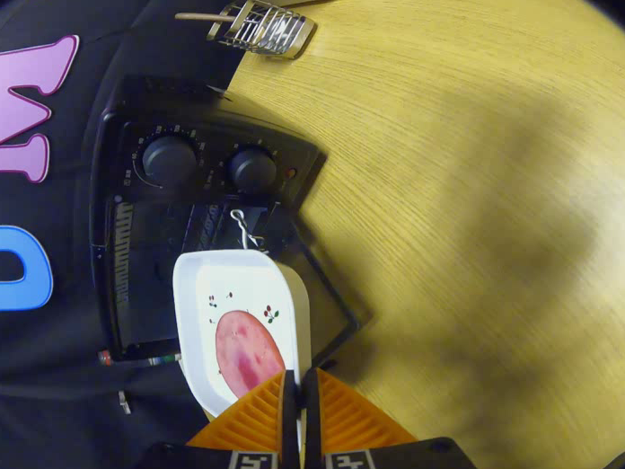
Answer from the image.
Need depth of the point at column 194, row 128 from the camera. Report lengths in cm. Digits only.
16.8
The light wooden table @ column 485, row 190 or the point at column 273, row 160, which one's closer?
light wooden table @ column 485, row 190
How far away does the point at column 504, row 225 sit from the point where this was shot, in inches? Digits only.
6.3
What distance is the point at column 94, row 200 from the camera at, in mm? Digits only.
160
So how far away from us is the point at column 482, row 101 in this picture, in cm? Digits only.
16.2
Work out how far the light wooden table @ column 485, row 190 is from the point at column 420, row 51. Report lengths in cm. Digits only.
14.6
